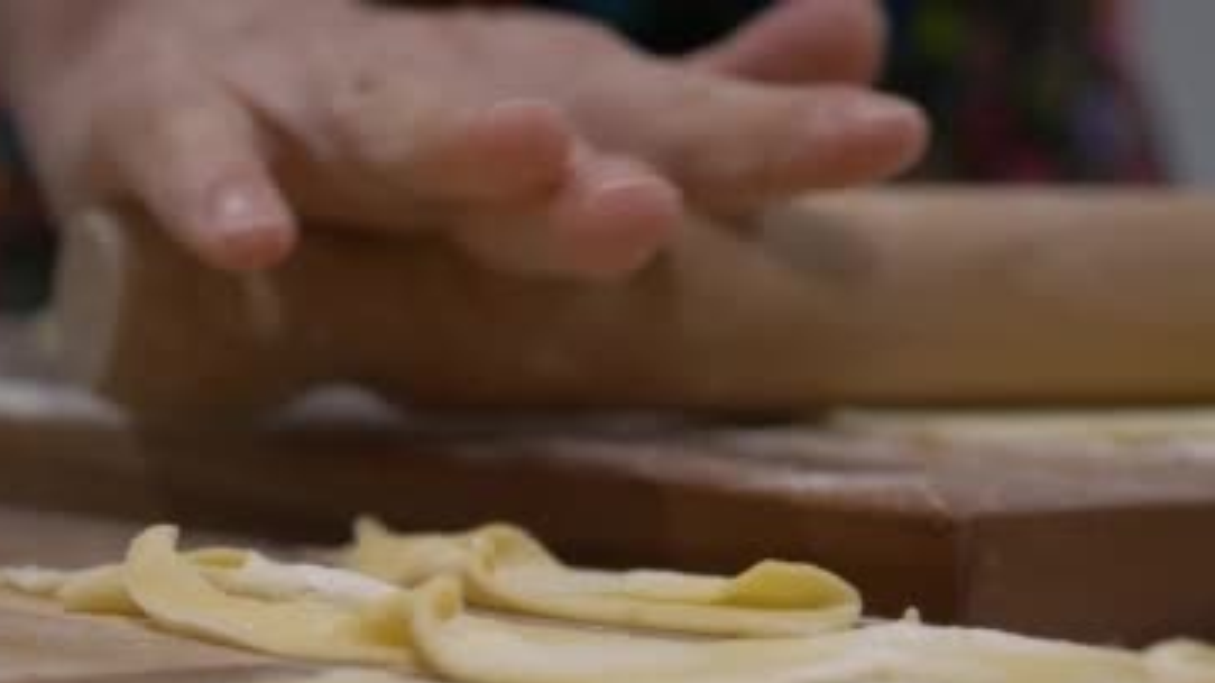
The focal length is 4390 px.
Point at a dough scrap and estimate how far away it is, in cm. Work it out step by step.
Location: (610, 593)
Edges: (348, 553), (853, 614)
Span in pixels = √((853 − 348)² + (614 − 553)²) = 509 px
Physical span ≈ 8.0 cm
Depth = focal length × physical span ÷ span in pixels = 4390 × 8.0 ÷ 509 = 69.0 cm
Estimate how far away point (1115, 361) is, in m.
0.900
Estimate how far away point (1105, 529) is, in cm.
73.2
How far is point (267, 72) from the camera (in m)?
0.869
